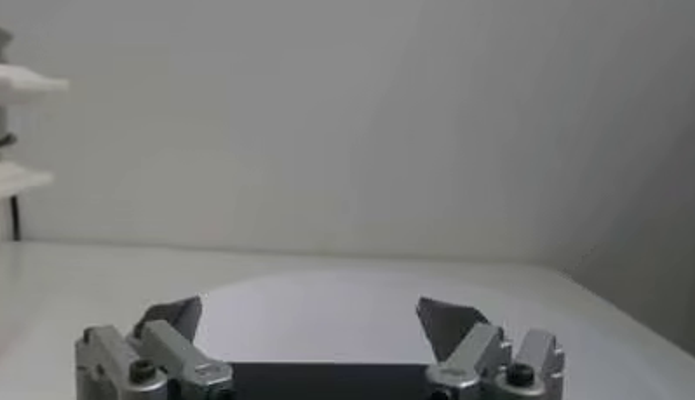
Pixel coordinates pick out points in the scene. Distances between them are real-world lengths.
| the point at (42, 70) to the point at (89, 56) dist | 5.5 centimetres |
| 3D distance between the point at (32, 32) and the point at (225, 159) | 25.6 centimetres |
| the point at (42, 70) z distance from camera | 59.5 centimetres |
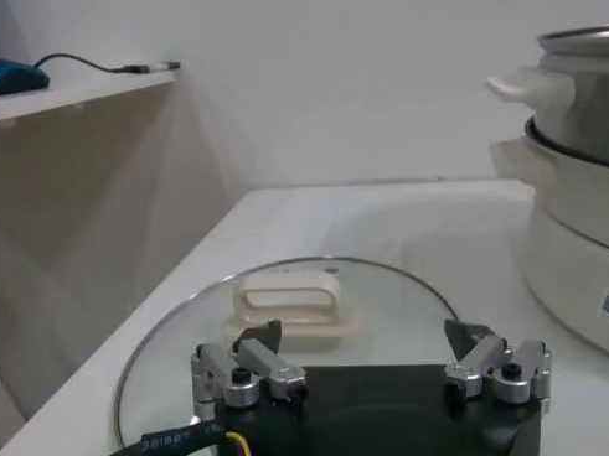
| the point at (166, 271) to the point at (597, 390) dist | 76.4 centimetres |
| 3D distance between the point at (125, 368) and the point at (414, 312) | 25.1 centimetres |
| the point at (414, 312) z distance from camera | 36.0 centimetres |
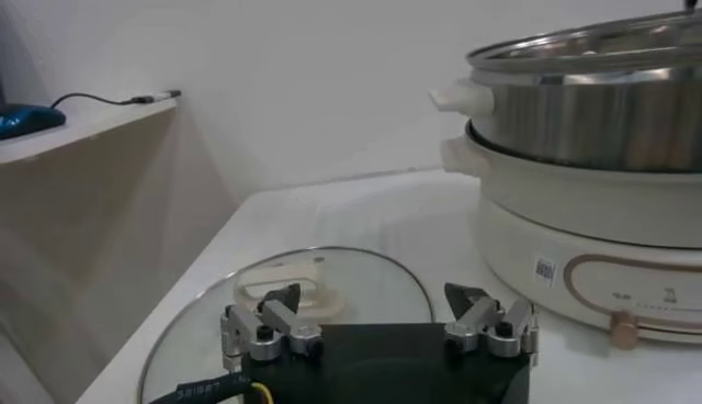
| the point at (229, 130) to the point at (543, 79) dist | 58.9 centimetres |
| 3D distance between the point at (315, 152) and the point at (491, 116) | 44.4 centimetres |
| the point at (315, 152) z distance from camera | 70.3 centimetres |
